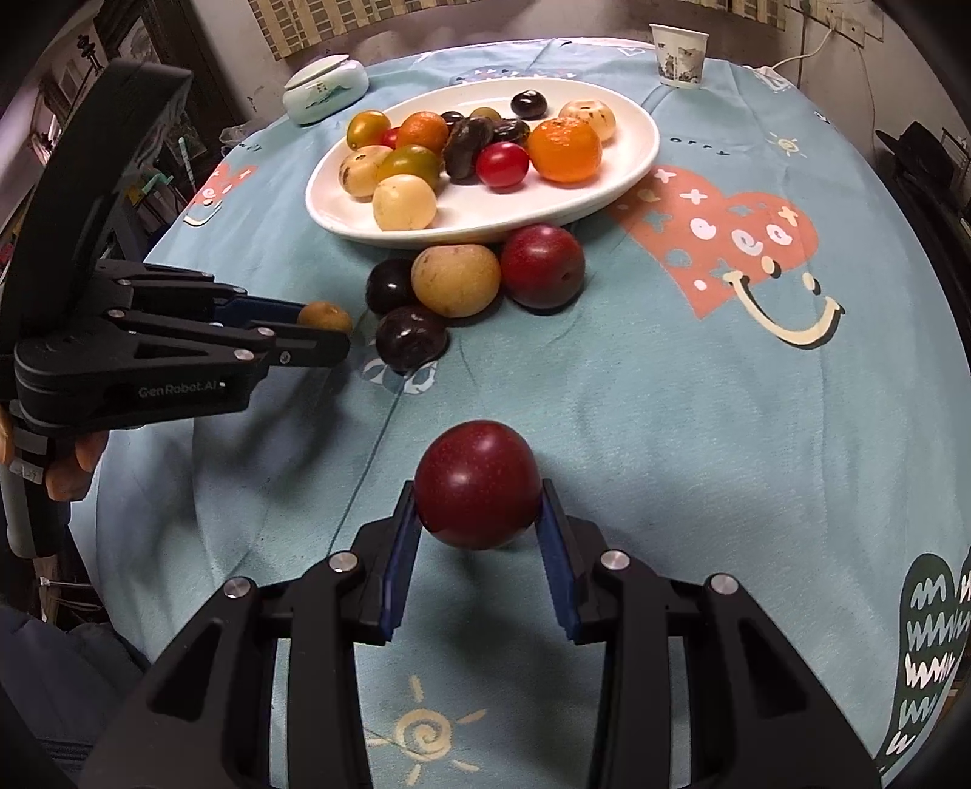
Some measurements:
Operator: If we keep only the pixel columns to the left of the small brown fruit @ (x=324, y=316)'s center, is the dark red plum's center kept?
Robot: no
Operator: Seen through the front of a slide of this image, which side holds the small brown fruit @ (x=324, y=316), right or left?
Robot: left
Operator: Reading the photo as a north-up map, which of the small brown fruit @ (x=324, y=316) or the dark red plum would you reach first when walking in from its northern edge?
Robot: the small brown fruit
Operator: Is `depth(the dark red plum) - depth(the small brown fruit @ (x=324, y=316))` negative or positive?
Robot: negative
Operator: Zoomed in at the top of this image and scrolling down, which of the striped tan fruit @ (x=456, y=280) or the dark red plum comes into view first?
Robot: the striped tan fruit
Operator: If pixel size alone were used to judge real size, would that method overestimate or underestimate the dark red plum relative to the small brown fruit @ (x=324, y=316)?
Robot: overestimate
